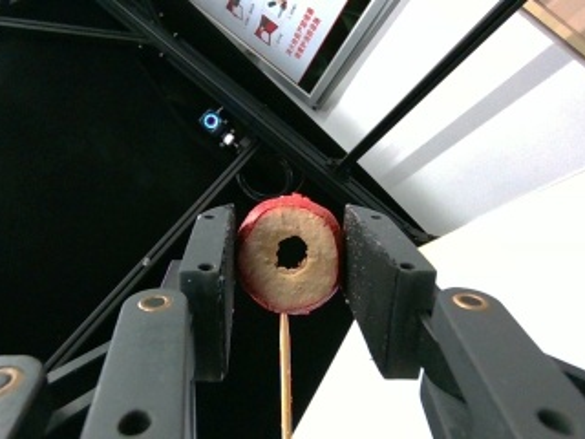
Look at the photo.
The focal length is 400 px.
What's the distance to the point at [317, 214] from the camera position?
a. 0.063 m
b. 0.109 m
b.
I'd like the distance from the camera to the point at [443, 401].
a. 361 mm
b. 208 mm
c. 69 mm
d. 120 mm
c.
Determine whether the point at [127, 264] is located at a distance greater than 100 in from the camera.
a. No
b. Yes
a.
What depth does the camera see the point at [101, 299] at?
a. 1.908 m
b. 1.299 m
b.
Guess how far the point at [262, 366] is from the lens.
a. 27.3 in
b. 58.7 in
b.
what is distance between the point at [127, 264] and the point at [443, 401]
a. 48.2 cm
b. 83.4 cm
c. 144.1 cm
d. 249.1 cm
c.
